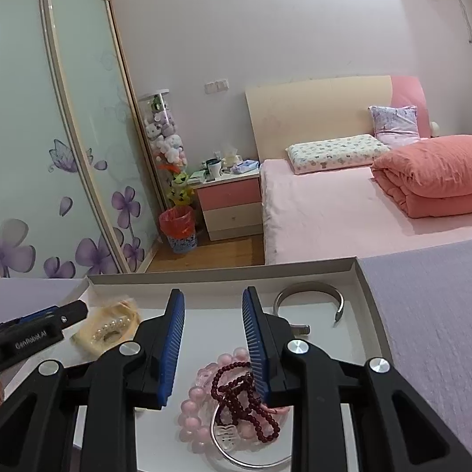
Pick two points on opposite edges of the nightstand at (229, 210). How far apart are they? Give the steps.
Actual size ≈ 46.7 cm
Edge pixels: (224, 172), (234, 237)
Apparent size = √((234 − 224)² + (237 − 172)²) = 66 px
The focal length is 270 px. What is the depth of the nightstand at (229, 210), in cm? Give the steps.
Depth = focal length × actual size / apparent size = 270 × 46.7 / 66 = 191.0 cm
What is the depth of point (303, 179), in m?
1.483
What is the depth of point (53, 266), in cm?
109.5
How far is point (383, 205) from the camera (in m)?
1.007
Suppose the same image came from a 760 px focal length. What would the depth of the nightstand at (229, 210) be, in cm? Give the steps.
Depth = focal length × actual size / apparent size = 760 × 46.7 / 66 = 537.8 cm
